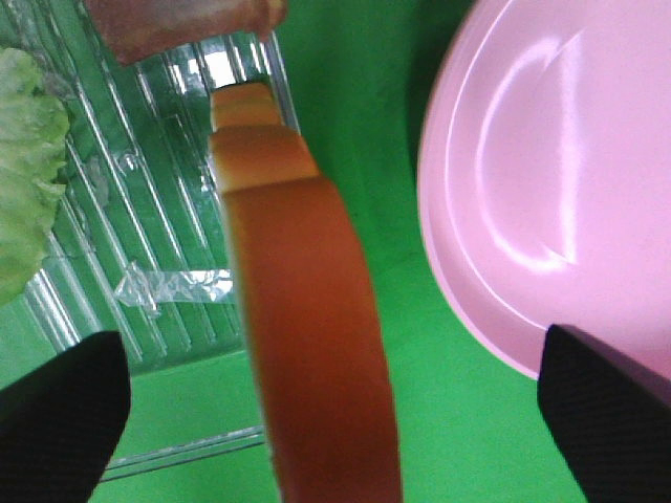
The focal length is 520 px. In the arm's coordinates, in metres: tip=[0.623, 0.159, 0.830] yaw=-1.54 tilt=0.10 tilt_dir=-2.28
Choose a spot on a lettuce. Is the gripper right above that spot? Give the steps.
Lettuce: pixel (34, 115)
Going straight down, the gripper lands at: (313, 208)
Gap right in the picture: about -0.100 m
Gap up in the picture: about 0.036 m
Picture right, in the arm's axes = (cos(yaw), sin(yaw)) = (cos(-1.54), sin(-1.54)) = (0.031, -1.000)
Picture up, in the arm's axes = (-sin(yaw), cos(yaw)) = (1.000, 0.031)
Move = gap right * picture right + gap up * picture up = -0.100 * (0.031, -1.000) + 0.036 * (1.000, 0.031) = (0.033, 0.101) m
Target = tip + move = (0.623, 0.159) + (0.033, 0.101) = (0.656, 0.260) m
Distance to move = sqrt(0.033^2 + 0.101^2) = 0.106 m
Lined up (within 0.02 m)? 0.106 >= 0.02, so no
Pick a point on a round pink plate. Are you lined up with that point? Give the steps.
Round pink plate: pixel (546, 152)
Going straight down, the gripper lands at: (313, 208)
Gap right in the picture: about 0.090 m
Gap up in the picture: about 0.024 m
Picture right, in the arm's axes = (cos(yaw), sin(yaw)) = (cos(-1.54), sin(-1.54)) = (0.031, -1.000)
Picture up, in the arm's axes = (-sin(yaw), cos(yaw)) = (1.000, 0.031)
Move = gap right * picture right + gap up * picture up = 0.090 * (0.031, -1.000) + 0.024 * (1.000, 0.031) = (0.027, -0.089) m
Target = tip + move = (0.623, 0.159) + (0.027, -0.089) = (0.650, 0.070) m
Distance to move = sqrt(0.027^2 + (-0.089)^2) = 0.093 m
Lined up (within 0.02 m)? 0.093 >= 0.02, so no
